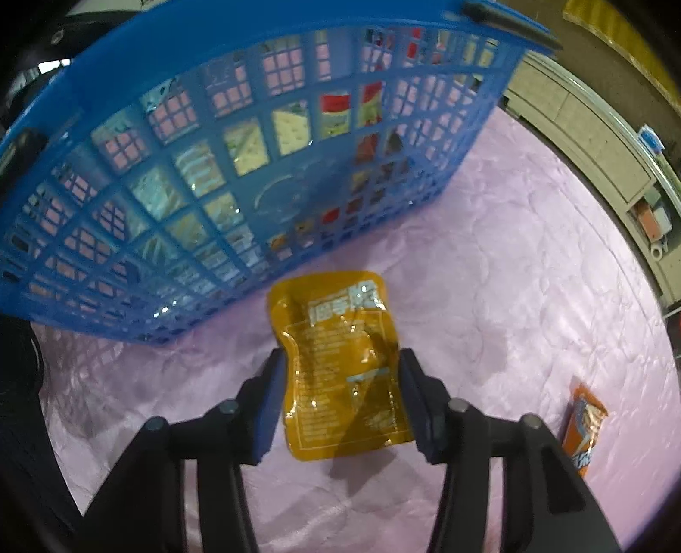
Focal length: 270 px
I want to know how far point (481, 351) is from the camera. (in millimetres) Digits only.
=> 124
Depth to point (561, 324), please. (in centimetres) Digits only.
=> 12.8
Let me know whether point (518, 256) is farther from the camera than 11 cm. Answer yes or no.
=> yes
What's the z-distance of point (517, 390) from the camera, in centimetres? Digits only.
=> 11.4
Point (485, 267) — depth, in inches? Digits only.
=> 5.7
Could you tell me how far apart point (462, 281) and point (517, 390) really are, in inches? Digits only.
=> 2.9
